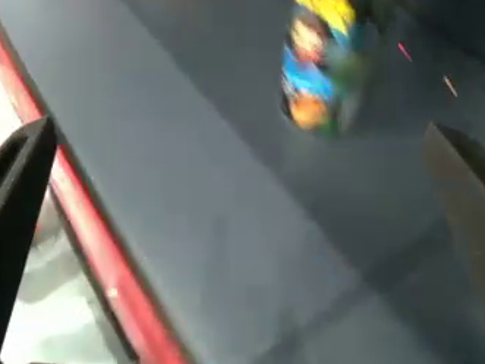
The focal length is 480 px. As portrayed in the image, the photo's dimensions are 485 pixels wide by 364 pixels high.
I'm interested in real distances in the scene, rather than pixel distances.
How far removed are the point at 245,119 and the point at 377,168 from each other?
117 mm

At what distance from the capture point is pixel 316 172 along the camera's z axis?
39.1cm

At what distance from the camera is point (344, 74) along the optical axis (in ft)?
1.137

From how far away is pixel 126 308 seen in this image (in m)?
0.356

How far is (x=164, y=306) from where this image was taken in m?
0.332

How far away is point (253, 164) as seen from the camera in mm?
394

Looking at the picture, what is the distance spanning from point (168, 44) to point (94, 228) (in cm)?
20.1

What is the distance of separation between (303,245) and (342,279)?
0.035 meters

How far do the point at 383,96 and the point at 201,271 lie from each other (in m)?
0.227

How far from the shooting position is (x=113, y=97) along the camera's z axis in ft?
1.411

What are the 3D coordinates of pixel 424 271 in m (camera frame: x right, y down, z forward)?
(0.126, 0.063, 0.349)

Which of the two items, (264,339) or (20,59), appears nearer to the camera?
(264,339)

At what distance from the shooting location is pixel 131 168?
1.277 ft

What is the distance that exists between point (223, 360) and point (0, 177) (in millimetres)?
250

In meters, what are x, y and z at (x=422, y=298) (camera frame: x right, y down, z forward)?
(0.121, 0.078, 0.339)

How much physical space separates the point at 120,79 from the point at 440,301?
0.322 metres

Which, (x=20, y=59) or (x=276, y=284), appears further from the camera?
(x=20, y=59)

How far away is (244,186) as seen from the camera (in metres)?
0.382

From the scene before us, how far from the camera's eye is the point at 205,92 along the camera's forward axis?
0.433m

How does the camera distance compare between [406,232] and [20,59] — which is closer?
[406,232]

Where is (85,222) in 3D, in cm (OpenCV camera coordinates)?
(-12.7, 3.2, 38.0)
